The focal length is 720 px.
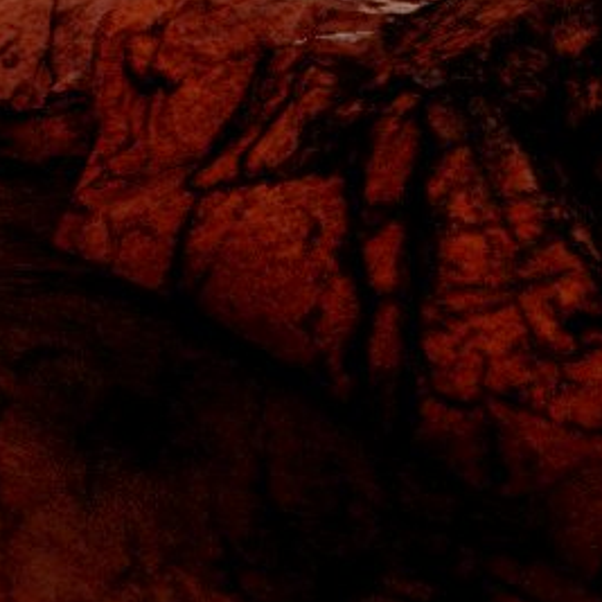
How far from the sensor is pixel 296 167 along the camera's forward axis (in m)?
10.6

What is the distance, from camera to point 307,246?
10.3 metres

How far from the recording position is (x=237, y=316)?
11.0 m

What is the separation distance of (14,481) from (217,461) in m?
2.03

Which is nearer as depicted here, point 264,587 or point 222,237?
point 264,587

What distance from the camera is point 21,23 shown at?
1201 inches

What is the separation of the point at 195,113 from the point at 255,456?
7125 millimetres

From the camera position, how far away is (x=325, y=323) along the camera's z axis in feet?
33.1

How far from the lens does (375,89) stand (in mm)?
10330

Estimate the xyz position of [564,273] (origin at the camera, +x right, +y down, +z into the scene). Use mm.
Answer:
(3185, -337, 8328)

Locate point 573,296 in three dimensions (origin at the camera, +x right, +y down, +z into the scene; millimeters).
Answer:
(3278, -66, 8303)

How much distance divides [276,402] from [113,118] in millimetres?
8047

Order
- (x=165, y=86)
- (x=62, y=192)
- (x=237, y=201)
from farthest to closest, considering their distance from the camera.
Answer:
(x=62, y=192) > (x=165, y=86) > (x=237, y=201)

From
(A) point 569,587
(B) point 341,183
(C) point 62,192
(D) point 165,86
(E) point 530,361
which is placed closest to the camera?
(A) point 569,587

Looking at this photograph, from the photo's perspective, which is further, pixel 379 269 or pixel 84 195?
pixel 84 195

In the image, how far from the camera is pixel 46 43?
97.6ft

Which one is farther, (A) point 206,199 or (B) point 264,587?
(A) point 206,199

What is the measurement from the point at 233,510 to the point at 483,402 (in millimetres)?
3508

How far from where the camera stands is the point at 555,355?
8416mm

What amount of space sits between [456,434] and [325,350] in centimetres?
212

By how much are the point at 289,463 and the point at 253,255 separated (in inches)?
145

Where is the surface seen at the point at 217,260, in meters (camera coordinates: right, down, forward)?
(-1.18, -0.67, 11.13)

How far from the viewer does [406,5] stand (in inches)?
492
